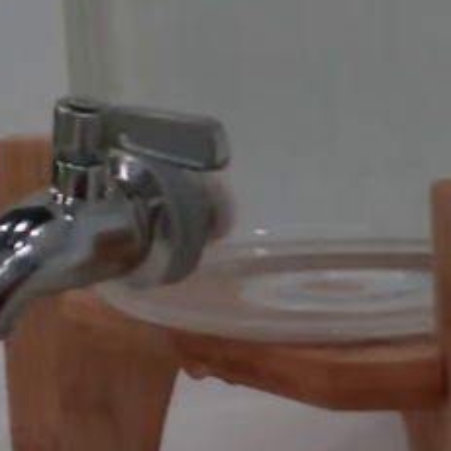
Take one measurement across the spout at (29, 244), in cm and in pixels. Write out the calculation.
Real size ≈ 2.2 cm
Edge pixels: (11, 209), (54, 293)
Size in pixels = √((54 − 11)² + (293 − 209)²) = 94 px
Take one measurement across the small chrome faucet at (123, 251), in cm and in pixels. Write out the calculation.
Real size ≈ 4.1 cm
Edge pixels: (31, 197), (175, 282)
Size in pixels = √((175 − 31)² + (282 − 197)²) = 167 px
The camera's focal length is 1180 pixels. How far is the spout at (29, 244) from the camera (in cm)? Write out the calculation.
Distance from the camera = focal length × real size / size in pixels = 1180 × 2.2 / 94 = 27.6 cm
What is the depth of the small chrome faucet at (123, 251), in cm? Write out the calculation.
Distance from the camera = focal length × real size / size in pixels = 1180 × 4.1 / 167 = 29.0 cm
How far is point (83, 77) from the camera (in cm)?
32.0
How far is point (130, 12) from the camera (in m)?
0.30
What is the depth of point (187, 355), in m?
0.31
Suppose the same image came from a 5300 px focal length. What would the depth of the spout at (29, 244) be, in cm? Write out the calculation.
Distance from the camera = focal length × real size / size in pixels = 5300 × 2.2 / 94 = 124.0 cm
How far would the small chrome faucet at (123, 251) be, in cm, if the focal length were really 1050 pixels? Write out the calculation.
Distance from the camera = focal length × real size / size in pixels = 1050 × 4.1 / 167 = 25.8 cm
